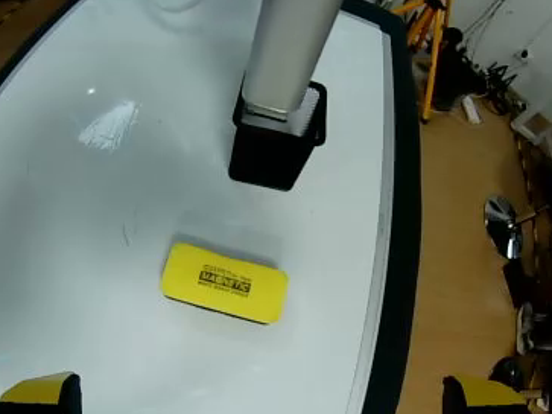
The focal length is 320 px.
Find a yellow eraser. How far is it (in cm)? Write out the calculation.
Location: (204, 279)
Endpoints: (164, 267), (283, 300)
Apparent size = √((283 − 164)² + (300 − 267)²) = 123 px
Real size ≈ 10.8 cm
Depth = focal length × real size / apparent size = 320 × 10.8 / 123 = 28.1 cm
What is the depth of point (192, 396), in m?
0.267
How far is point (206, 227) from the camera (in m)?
0.319
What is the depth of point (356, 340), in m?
0.309
